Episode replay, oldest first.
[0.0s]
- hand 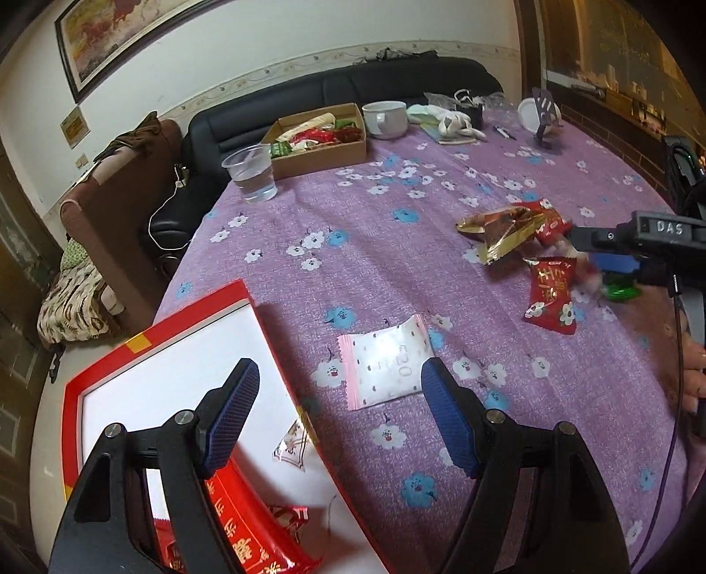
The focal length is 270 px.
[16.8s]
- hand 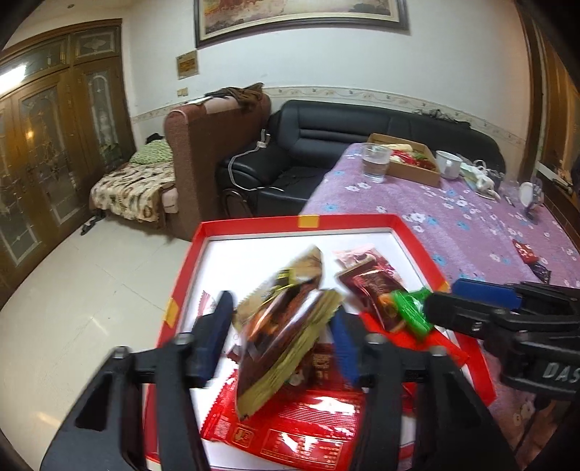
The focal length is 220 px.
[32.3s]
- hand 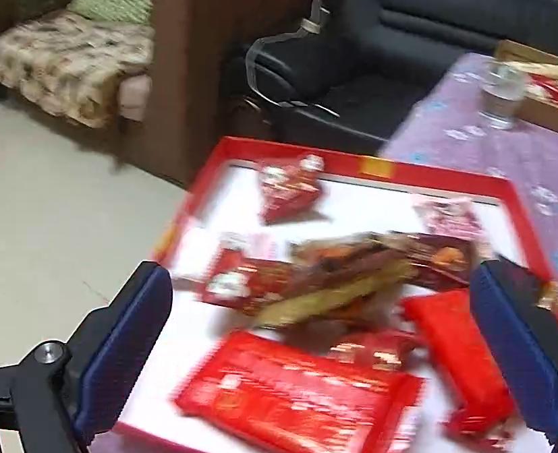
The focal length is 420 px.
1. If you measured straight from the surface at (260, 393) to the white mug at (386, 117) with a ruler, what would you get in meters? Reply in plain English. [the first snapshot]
0.460 m
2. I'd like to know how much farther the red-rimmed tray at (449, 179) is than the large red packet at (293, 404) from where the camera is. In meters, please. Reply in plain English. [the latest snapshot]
Estimated 0.155 m.
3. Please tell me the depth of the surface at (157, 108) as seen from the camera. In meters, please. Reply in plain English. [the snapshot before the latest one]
About 2.057 m.
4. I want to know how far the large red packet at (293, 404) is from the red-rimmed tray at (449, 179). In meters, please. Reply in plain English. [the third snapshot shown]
~0.237 m
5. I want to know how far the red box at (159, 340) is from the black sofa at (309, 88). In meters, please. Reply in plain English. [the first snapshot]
It comes to 1.411 m.
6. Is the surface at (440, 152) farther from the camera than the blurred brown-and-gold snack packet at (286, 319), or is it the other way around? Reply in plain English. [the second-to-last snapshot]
The surface at (440, 152) is the farther one.
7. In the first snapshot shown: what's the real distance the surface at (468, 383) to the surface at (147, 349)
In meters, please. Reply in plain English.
~0.267 m
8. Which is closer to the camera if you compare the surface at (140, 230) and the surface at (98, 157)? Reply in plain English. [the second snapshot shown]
The surface at (140, 230), I think.
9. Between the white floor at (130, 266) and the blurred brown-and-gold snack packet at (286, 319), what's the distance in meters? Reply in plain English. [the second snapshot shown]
Approximately 1.605 m.
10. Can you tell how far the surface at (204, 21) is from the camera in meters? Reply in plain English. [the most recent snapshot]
The surface at (204, 21) sits about 1.143 m away.
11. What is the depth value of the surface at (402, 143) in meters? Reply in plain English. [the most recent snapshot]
It's about 0.421 m away.
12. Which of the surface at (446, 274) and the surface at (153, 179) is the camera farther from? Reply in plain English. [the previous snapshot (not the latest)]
The surface at (153, 179) is the farther one.
